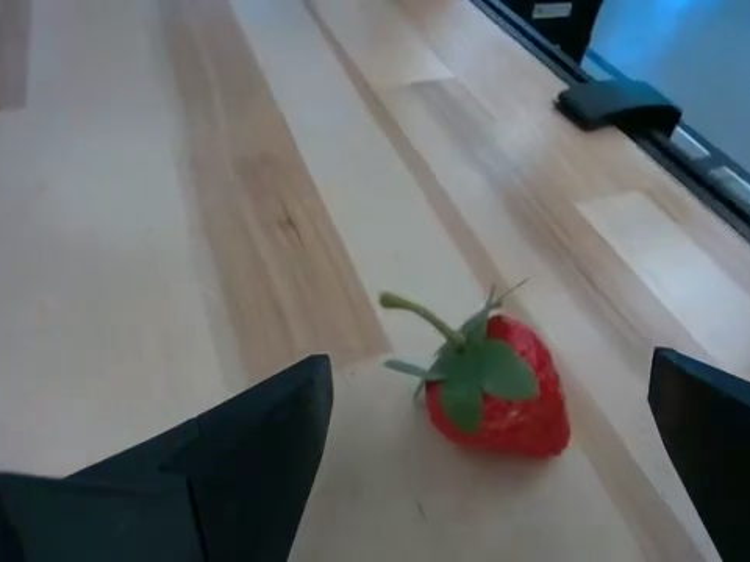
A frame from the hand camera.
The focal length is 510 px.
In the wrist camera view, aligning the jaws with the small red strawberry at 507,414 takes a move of 3 mm to the right and 4 mm down.
